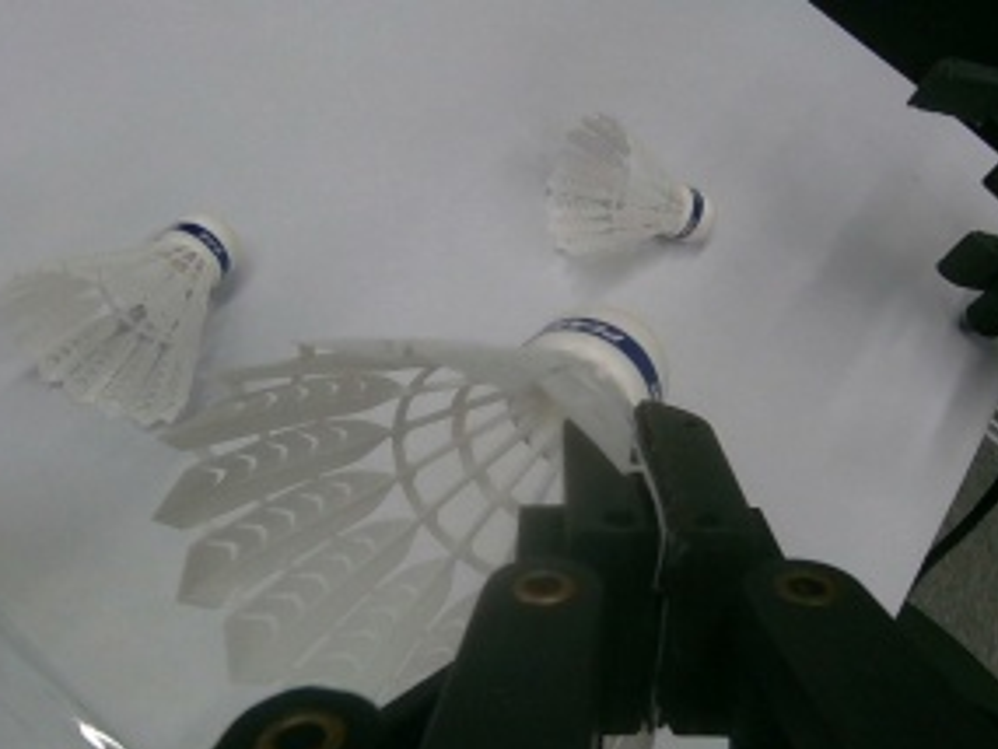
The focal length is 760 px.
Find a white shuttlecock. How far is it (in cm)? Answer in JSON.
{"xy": [106, 309], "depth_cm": 27.7}
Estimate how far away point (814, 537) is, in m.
0.335
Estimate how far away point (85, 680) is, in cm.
22.9
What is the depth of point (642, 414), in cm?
12.4
